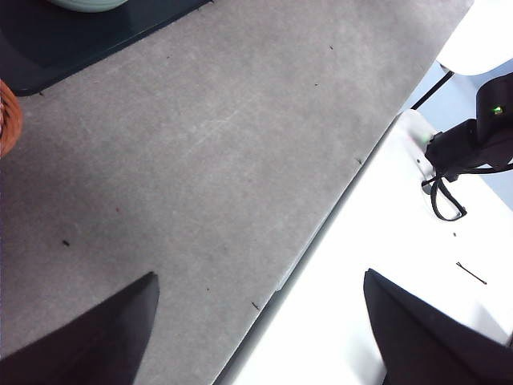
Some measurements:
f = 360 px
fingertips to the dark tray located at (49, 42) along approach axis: 22 cm
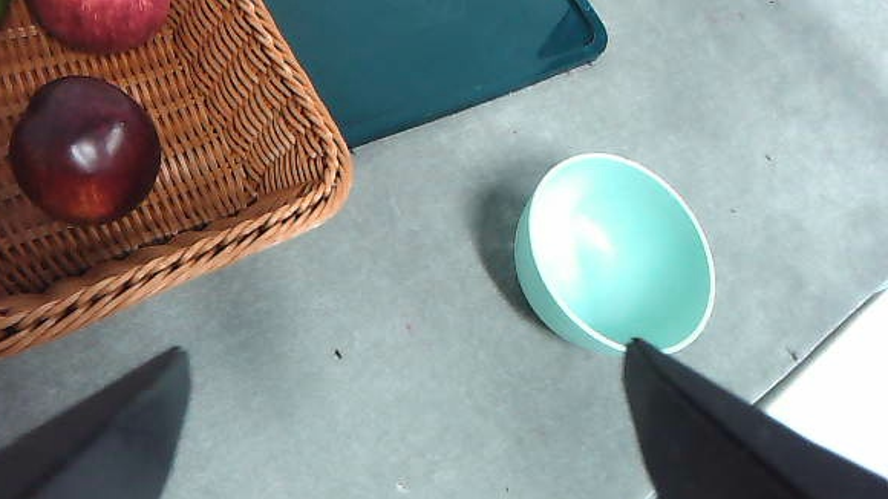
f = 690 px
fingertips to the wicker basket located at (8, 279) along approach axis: 18 cm
